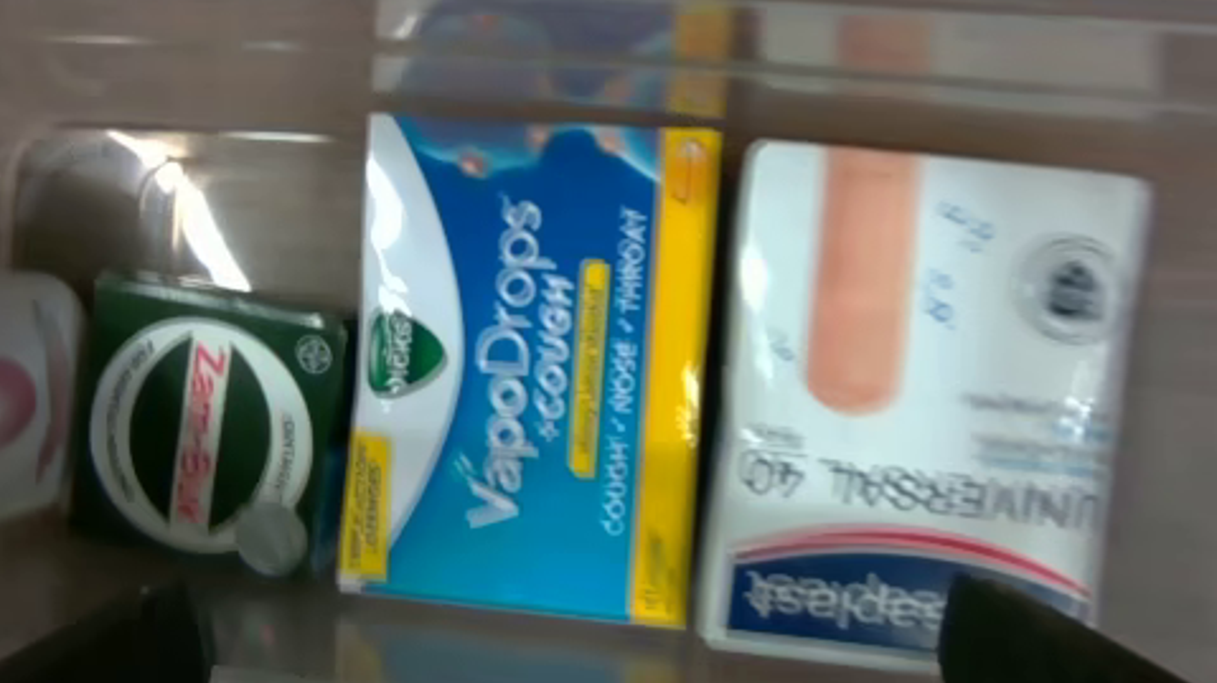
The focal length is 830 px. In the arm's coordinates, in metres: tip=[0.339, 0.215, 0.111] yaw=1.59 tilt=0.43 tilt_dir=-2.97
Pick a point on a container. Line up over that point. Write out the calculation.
Container: pixel (138, 85)
Where the gripper would land: (626, 460)
Gap right in the picture: about -0.138 m
Gap up in the picture: about 0.096 m
Picture right, in the arm's axes = (cos(yaw), sin(yaw)) = (cos(1.59), sin(1.59)) = (-0.019, 1.000)
Picture up, in the arm's axes = (-sin(yaw), cos(yaw)) = (-1.000, -0.019)
Move = gap right * picture right + gap up * picture up = -0.138 * (-0.019, 1.000) + 0.096 * (-1.000, -0.019) = (-0.093, -0.140) m
Goal = tip + move = (0.339, 0.215) + (-0.093, -0.140) = (0.246, 0.075) m
Distance to move = sqrt((-0.093)^2 + (-0.140)^2) = 0.168 m
Lined up already (within 0.02 m)? 0.168 >= 0.02, so no
